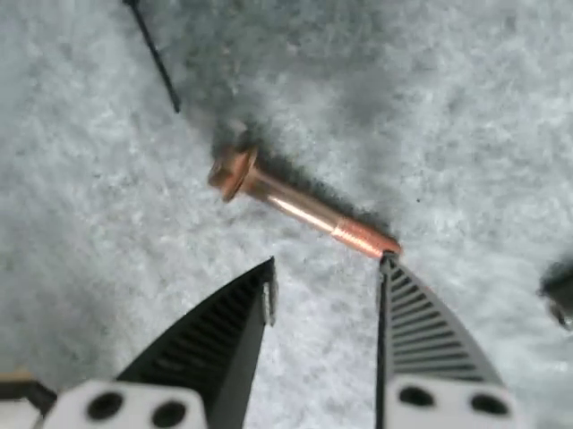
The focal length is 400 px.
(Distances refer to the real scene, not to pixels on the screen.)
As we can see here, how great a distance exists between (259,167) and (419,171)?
2.16 inches

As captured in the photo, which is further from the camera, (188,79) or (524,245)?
(524,245)

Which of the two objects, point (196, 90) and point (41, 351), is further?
point (41, 351)

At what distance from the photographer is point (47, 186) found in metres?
0.133

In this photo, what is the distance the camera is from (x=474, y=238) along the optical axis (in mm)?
149

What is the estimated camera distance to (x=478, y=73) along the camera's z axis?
129mm

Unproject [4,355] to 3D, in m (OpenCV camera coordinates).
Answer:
(-0.107, 0.053, 0.153)

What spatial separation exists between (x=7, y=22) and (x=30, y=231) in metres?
0.065

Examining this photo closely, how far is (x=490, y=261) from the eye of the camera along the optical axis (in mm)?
153

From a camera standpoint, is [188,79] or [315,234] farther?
[315,234]

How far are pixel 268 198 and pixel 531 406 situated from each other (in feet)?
0.504

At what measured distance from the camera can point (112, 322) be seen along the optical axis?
0.152 m

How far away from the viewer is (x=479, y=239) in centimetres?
14.9

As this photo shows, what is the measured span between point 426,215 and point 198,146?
83 mm

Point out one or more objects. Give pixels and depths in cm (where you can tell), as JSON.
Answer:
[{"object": "thin black cable", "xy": [153, 54]}, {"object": "copper bolt", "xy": [300, 206], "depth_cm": 13.4}]

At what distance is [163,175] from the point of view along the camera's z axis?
0.439ft

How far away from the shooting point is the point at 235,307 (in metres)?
0.109

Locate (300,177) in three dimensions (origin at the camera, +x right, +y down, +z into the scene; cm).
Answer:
(0.5, -1.3, 13.7)
